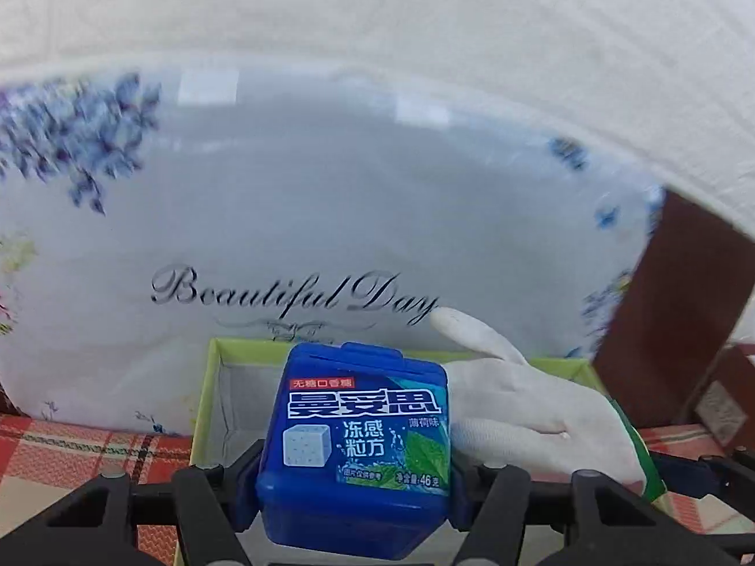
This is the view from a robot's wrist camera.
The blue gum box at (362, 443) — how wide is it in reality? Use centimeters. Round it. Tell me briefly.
I'd estimate 5 cm.
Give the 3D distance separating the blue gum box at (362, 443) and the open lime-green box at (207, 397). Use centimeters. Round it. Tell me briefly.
Straight line: 14 cm.
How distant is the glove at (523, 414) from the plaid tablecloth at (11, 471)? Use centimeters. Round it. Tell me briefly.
Approximately 34 cm.
